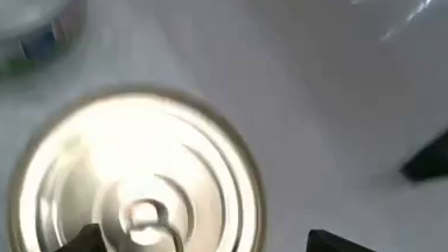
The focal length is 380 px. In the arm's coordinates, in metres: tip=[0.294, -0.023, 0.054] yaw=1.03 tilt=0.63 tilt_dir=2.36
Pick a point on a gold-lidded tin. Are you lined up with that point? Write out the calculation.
Gold-lidded tin: pixel (138, 214)
Going straight down, the gripper lands at: (201, 246)
Offset right in the image ≈ -0.021 m
Offset up in the image ≈ 0.010 m
Image right, in the arm's axes = (cos(yaw), sin(yaw)) = (cos(1.03), sin(1.03)) = (0.515, 0.857)
Image up, in the arm's axes = (-sin(yaw), cos(yaw)) = (-0.857, 0.515)
Move = offset right × image right + offset up × image up = -0.021 × (0.515, 0.857) + 0.010 × (-0.857, 0.515) = (-0.019, -0.013) m
New position = tip + move = (0.294, -0.023) + (-0.019, -0.013) = (0.275, -0.036) m
Distance to move = √((-0.019)² + (-0.013)²) = 0.023 m
Lined up (within 0.02 m)? 0.023 ≥ 0.02, so no
